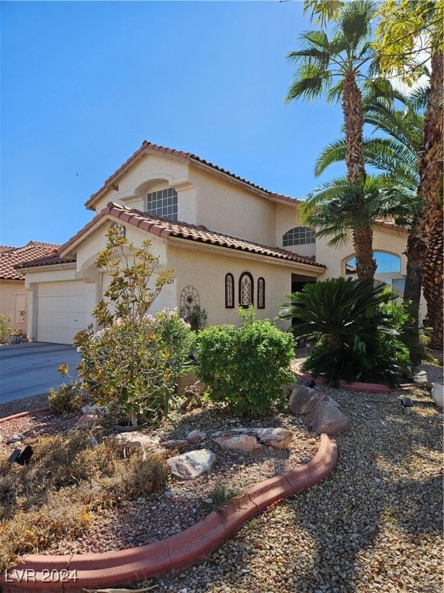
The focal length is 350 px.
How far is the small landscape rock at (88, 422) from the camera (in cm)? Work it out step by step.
Edges: (76, 422), (97, 422)
True span: about 31.5 cm
Apparent span = 97 - 76 = 21 px
Depth = focal length * true span / apparent span = 350 * 31.5 / 21 = 525.0 cm
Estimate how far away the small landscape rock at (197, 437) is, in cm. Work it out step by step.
Edges: (186, 437), (206, 437)
True span: about 26.0 cm
Apparent span = 206 - 186 = 20 px
Depth = focal length * true span / apparent span = 350 * 26.0 / 20 = 455.0 cm
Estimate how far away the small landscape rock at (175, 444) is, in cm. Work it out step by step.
Edges: (162, 445), (188, 442)
True span: about 33.5 cm
Apparent span = sqrt((188 - 162)^2 + (445 - 442)^2) = 26 px
Depth = focal length * true span / apparent span = 350 * 33.5 / 26 = 451.0 cm
